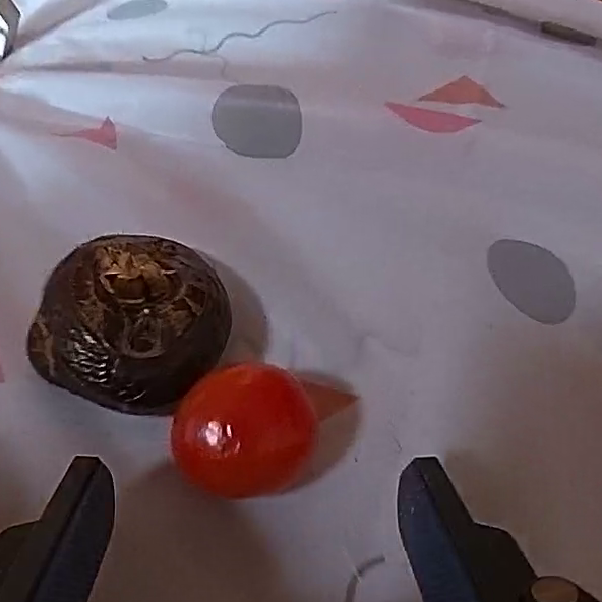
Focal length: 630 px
Prompt: If the photo is cropped starting at the lower edge, would the red tomato at column 245, row 428 be removed before the dark wrinkled fruit at column 131, row 335?
[A] yes
[B] no
Response: A

Prompt: From the camera's view, would pushing the red tomato at column 245, row 428 on its left side make it slide toward the dark wrinkled fruit at column 131, row 335?
[A] no
[B] yes
Response: A

Prompt: Which way does the dark wrinkled fruit at column 131, row 335 travel if it's shoved inward, toward the photo's middle, right or left?
[A] right
[B] left
Response: A

